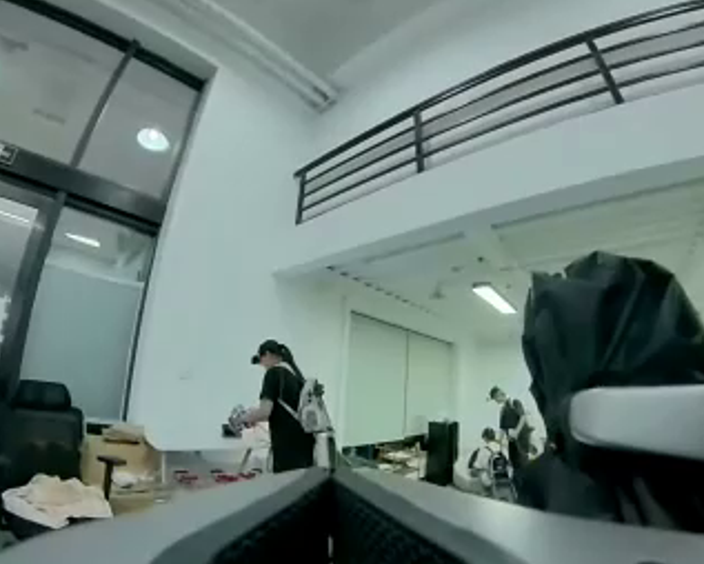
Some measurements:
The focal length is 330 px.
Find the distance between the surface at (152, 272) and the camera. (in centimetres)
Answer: 271.8
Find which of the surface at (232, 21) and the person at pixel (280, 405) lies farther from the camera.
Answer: surface at (232, 21)
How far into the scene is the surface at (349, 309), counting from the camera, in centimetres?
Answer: 427.8
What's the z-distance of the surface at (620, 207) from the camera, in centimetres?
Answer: 231.9
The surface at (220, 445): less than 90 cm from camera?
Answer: No
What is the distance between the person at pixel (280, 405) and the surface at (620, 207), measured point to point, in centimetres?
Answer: 303.7
